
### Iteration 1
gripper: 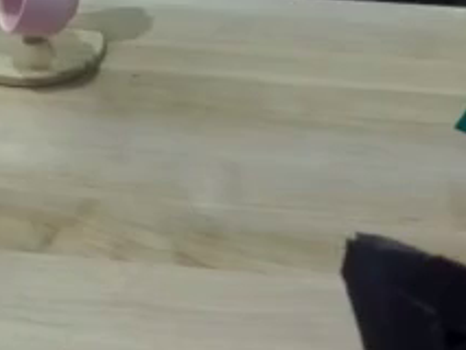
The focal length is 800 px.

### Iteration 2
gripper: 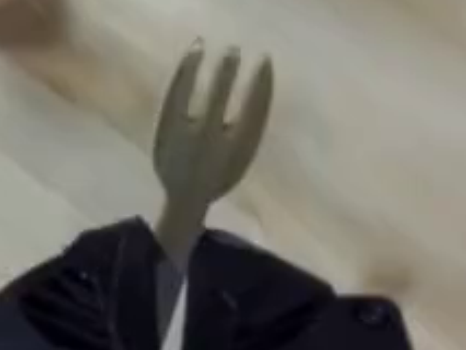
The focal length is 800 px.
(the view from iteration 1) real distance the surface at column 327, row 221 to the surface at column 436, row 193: 3 in
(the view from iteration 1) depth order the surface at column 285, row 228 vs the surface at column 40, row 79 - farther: the surface at column 40, row 79
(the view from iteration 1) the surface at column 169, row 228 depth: 17 in
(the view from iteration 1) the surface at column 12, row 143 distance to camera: 19 in
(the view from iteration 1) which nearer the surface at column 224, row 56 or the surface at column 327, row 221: the surface at column 327, row 221
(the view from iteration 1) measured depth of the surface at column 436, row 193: 18 in
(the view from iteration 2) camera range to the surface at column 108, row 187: 17 in
